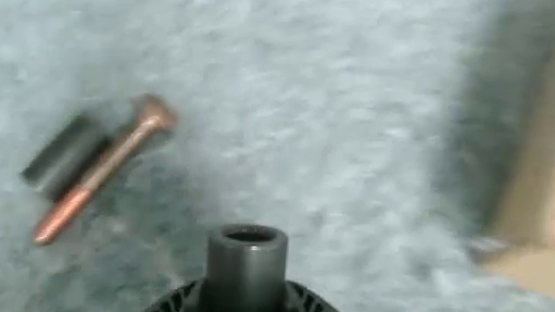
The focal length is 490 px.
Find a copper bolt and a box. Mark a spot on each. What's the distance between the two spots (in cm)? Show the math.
Copper bolt: at (154, 117), depth: about 19.7 cm
Box: at (549, 221), depth: about 13.6 cm
Difference in the image plane: about 12.9 cm
Depth difference = 19.7 - 13.6 = 6.1 cm
Distance = sqrt(difference in the image plane^2 + depth difference^2) = sqrt(12.9^2 + 6.1^2) = 14.3 cm
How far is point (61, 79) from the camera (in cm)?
21.9
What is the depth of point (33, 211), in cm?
20.1
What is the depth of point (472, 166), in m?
0.19
